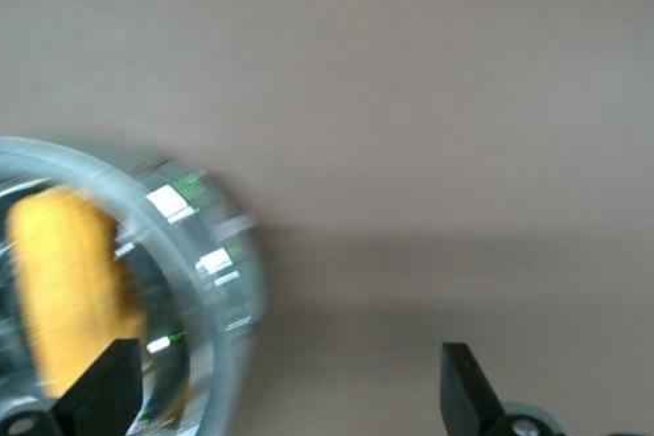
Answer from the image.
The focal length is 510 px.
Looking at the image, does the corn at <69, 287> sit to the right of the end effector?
No.
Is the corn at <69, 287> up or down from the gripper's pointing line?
Down.
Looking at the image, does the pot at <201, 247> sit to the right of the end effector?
No.
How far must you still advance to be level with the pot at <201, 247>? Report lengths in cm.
Approximately 10.7 centimeters.
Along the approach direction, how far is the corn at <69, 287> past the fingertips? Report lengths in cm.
Approximately 13.7 centimeters.
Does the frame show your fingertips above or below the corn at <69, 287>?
Below.
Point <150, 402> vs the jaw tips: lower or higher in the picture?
Lower.
